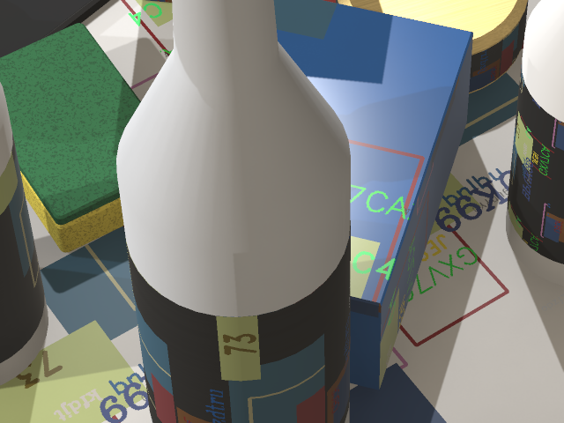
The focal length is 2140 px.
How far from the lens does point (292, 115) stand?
2.153 ft

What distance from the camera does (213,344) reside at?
71.3cm

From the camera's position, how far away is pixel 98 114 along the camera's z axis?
35.83 inches

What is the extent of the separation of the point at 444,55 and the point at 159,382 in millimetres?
207

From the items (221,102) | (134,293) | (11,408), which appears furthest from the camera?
(11,408)

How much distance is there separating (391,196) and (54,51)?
0.182 m

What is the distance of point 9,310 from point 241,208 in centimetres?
19.7

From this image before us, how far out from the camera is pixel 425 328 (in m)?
0.873

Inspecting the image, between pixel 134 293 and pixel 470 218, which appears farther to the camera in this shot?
pixel 470 218

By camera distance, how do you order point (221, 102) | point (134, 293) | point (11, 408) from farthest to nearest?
point (11, 408), point (134, 293), point (221, 102)

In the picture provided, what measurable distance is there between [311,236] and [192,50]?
0.081 meters

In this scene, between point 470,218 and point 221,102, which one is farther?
point 470,218

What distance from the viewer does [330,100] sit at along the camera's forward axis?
34.12 inches

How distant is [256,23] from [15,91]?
0.315 metres

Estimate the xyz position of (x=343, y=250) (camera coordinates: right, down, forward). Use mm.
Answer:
(20, 13, 710)

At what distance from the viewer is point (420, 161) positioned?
33.33 inches

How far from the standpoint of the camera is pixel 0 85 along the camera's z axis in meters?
0.773

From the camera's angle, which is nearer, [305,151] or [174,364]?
[305,151]

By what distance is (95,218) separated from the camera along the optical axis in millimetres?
890

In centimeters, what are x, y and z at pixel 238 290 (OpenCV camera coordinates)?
(-1.4, 2.5, 68.6)

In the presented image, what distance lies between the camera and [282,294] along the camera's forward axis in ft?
2.276

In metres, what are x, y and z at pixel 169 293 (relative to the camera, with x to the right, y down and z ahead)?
(-0.037, 0.027, 0.700)

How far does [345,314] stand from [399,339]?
0.423 feet
